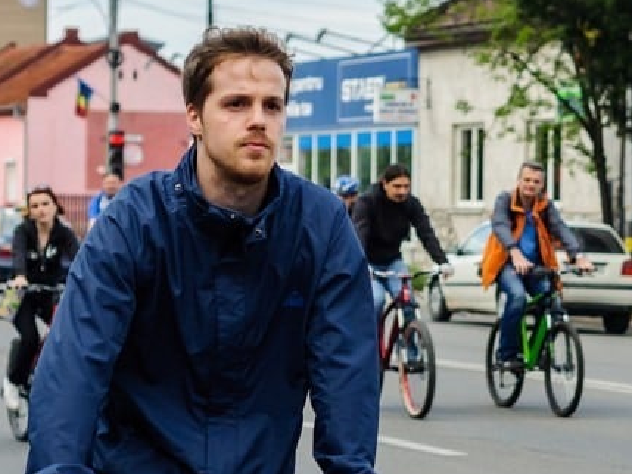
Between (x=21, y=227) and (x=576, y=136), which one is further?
(x=576, y=136)

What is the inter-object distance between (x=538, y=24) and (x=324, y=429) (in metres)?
28.5

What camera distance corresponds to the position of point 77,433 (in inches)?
158

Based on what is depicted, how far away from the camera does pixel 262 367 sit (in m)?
4.25

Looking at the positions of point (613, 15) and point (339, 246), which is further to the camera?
point (613, 15)

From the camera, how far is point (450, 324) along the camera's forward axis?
30.1 meters

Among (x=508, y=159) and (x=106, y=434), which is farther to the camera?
(x=508, y=159)

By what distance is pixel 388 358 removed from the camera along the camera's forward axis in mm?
16492

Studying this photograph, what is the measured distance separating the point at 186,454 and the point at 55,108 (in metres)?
72.1

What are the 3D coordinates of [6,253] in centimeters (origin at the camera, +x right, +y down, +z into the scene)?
(-561, 31, 4080)

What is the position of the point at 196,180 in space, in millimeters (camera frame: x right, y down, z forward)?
(-225, -107, 4232)

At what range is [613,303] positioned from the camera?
27484mm

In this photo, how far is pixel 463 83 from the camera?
45016 millimetres

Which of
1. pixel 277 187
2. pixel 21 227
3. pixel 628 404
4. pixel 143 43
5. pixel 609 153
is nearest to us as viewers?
pixel 277 187

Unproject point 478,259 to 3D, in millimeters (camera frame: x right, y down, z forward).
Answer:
(2136, 301, 29299)

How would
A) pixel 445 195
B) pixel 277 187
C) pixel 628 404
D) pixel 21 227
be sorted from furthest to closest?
pixel 445 195 → pixel 628 404 → pixel 21 227 → pixel 277 187

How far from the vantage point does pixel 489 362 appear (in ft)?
54.6

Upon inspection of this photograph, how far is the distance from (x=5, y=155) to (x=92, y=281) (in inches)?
2918

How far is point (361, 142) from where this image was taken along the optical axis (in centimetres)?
5082

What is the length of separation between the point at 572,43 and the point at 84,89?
25.2m

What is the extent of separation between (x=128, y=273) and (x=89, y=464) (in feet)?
1.19

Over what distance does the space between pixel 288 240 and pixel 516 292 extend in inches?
469

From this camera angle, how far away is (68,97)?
7526 centimetres
